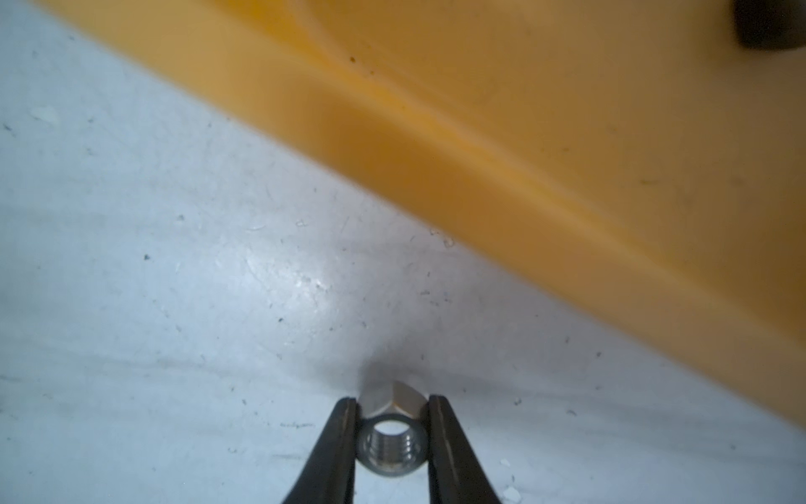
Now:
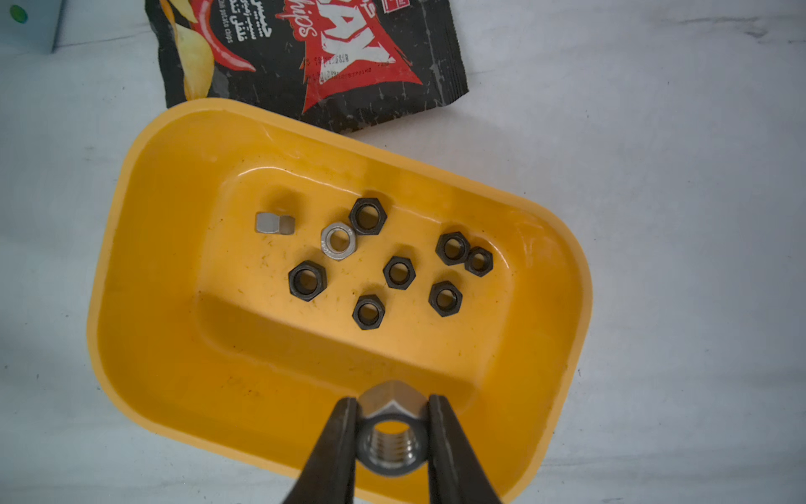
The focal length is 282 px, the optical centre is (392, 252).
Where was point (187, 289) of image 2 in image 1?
out of view
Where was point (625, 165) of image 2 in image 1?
out of view
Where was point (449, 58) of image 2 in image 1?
out of view
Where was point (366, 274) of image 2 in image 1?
out of view
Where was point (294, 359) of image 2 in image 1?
[504, 121]
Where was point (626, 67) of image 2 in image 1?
out of view
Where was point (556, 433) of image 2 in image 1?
out of view
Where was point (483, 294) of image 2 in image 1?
out of view
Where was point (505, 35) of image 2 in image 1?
out of view
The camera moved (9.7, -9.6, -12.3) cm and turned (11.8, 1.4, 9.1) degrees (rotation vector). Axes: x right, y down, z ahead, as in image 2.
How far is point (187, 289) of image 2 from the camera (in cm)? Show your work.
Same point in image 1: out of view, so can't triangulate
Estimated depth ≈ 19.6 cm
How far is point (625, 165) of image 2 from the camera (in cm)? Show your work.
Same point in image 1: out of view, so can't triangulate
Estimated depth ≈ 20.3 cm
